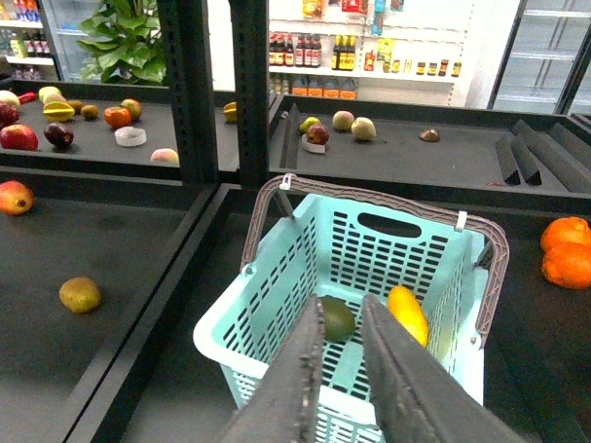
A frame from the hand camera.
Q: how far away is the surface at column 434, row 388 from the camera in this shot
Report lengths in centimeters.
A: 6.6 cm
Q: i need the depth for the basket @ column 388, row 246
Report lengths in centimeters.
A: 66.5 cm
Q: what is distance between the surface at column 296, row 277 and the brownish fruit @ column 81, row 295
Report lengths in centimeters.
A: 37.3 cm
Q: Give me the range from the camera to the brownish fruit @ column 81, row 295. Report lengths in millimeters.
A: 662 mm
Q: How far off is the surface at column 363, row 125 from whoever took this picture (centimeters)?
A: 145.2 cm
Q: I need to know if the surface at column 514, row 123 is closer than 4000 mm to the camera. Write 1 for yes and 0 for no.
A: 1
